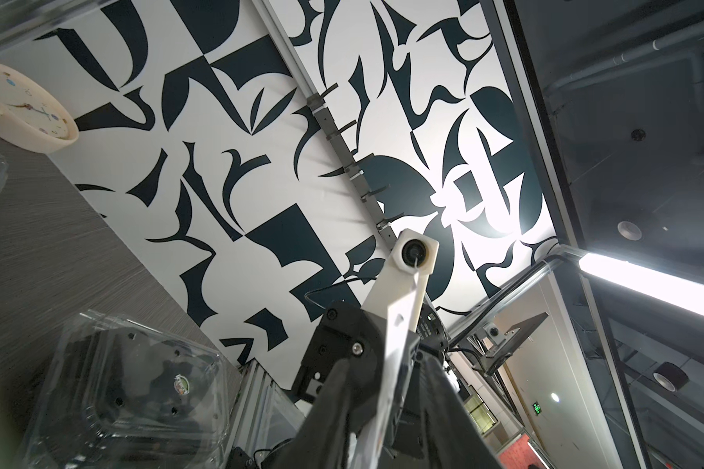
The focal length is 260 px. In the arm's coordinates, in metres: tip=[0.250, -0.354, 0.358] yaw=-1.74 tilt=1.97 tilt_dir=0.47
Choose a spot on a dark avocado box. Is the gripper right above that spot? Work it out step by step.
Dark avocado box: at (134, 389)
Spot straight below the gripper: (382, 374)
Offset right in the picture ≈ -0.107 m
Offset up in the picture ≈ 0.208 m (measured in the arm's xy plane; from this camera angle, the point appears below the landing spot)
Picture right, in the arm's axes = (cos(yaw), sin(yaw)) = (cos(-1.74), sin(-1.74)) = (-0.168, -0.986)
Picture up, in the arm's axes = (-sin(yaw), cos(yaw)) = (0.986, -0.168)
Move = offset right × picture right + offset up × picture up = -0.107 × (-0.168, -0.986) + 0.208 × (0.986, -0.168) = (0.223, 0.071) m
Goal = tip + move = (0.250, -0.354) + (0.223, 0.071) = (0.473, -0.283) m
Distance to move = √(0.223² + 0.071²) = 0.234 m
Lined up (within 0.02 m)? 0.234 ≥ 0.02, so no
